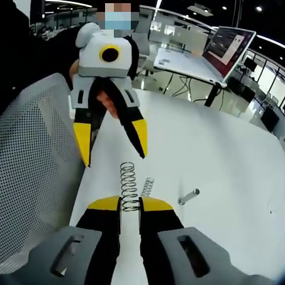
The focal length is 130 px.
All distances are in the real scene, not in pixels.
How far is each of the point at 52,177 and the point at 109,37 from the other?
0.241 meters

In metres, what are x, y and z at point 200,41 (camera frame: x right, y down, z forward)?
(2.570, -4.073, 3.968)

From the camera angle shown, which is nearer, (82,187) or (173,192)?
(82,187)

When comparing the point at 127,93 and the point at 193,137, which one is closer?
the point at 127,93

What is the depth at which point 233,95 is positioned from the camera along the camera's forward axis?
3480 mm

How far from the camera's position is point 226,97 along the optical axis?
3.151m

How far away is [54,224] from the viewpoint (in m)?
0.164

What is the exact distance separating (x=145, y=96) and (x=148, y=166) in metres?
0.295

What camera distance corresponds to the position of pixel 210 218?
0.732 ft

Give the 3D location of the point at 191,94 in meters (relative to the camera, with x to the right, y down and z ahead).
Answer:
(1.045, -0.978, 2.533)

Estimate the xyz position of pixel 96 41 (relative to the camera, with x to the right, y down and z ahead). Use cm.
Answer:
(-5.2, -12.5, 12.3)

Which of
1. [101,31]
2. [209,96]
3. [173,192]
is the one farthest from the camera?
[209,96]

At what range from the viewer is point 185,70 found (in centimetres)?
38.0

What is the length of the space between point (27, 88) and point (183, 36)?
19.389 feet

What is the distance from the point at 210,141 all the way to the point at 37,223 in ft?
1.559

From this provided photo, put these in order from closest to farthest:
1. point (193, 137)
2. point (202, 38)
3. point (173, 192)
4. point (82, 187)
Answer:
point (82, 187) → point (173, 192) → point (193, 137) → point (202, 38)

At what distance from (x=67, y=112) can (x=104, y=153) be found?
118 mm

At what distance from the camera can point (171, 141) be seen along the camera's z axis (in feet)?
1.141

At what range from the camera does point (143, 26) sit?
12.731 ft

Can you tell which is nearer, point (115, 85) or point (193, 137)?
point (115, 85)

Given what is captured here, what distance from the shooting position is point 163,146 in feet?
1.083

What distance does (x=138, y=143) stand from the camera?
16.5 cm

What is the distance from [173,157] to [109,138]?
15.8 cm
